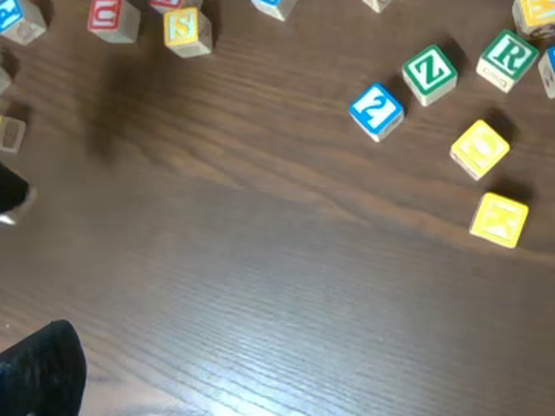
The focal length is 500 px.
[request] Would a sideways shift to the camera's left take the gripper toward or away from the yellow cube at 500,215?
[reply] Away from
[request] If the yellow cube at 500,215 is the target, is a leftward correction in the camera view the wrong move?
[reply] Yes
